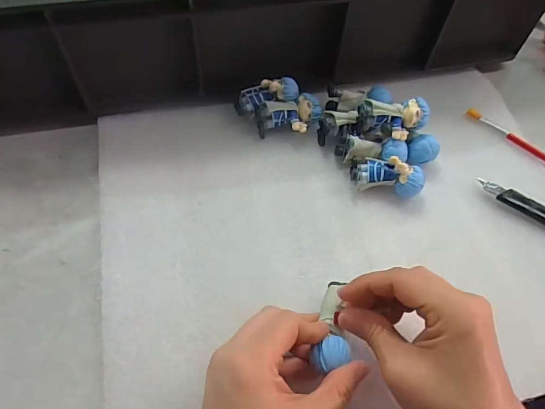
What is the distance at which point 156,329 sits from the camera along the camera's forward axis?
27.7 centimetres

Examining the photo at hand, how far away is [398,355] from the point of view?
22.0 centimetres

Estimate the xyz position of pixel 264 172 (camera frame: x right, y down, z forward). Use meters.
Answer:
(-0.007, -0.028, 0.359)

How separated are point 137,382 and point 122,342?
0.092 ft

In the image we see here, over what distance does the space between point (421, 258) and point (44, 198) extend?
0.317 meters

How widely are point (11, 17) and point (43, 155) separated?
11.8 centimetres

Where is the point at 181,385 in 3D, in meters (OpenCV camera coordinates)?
(-0.059, 0.119, 0.263)

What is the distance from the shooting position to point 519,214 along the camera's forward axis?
35.1 cm

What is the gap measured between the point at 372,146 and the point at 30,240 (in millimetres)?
296

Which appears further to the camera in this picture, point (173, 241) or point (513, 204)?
point (513, 204)

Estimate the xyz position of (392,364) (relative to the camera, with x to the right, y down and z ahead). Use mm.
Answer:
(66, 88, 220)

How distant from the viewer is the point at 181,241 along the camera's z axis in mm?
316

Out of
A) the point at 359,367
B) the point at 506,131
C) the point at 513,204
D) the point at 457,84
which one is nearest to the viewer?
the point at 359,367

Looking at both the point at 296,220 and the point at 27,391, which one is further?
the point at 296,220

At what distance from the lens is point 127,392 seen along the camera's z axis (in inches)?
10.00

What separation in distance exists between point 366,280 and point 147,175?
20.7cm

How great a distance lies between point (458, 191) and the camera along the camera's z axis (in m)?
0.361

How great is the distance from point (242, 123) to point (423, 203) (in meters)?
0.184

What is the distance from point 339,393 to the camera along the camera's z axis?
0.232 metres

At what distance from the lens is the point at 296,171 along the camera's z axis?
363mm

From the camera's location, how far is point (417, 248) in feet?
1.076

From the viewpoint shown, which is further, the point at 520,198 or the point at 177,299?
the point at 520,198

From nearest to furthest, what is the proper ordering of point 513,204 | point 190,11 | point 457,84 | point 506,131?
point 190,11, point 513,204, point 506,131, point 457,84
